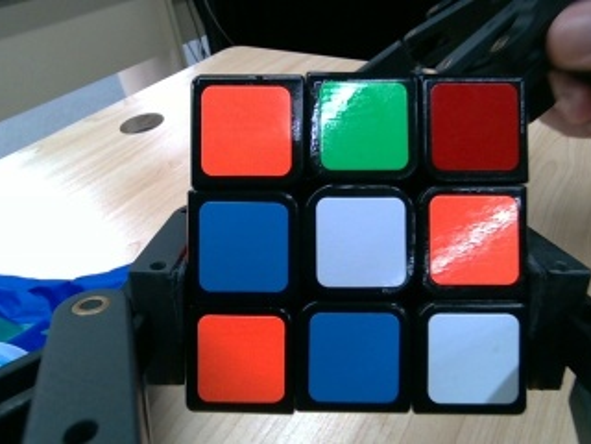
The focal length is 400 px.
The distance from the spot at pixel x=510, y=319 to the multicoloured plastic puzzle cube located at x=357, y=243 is 1.2 inches.
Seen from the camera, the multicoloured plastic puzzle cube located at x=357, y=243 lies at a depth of 2.8 inches.
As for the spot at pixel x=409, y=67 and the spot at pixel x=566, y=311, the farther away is the spot at pixel x=409, y=67.
